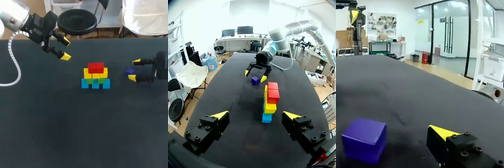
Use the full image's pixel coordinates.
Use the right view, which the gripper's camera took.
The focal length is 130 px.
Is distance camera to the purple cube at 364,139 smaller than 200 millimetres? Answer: yes
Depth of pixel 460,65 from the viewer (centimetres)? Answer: approximately 377.2 centimetres
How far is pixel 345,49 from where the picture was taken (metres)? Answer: approximately 3.219 metres
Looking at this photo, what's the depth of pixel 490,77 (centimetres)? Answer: approximately 123.8 centimetres
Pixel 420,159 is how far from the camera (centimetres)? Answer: approximately 10.8 centimetres
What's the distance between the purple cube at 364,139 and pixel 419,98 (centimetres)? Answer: approximately 16.1 centimetres
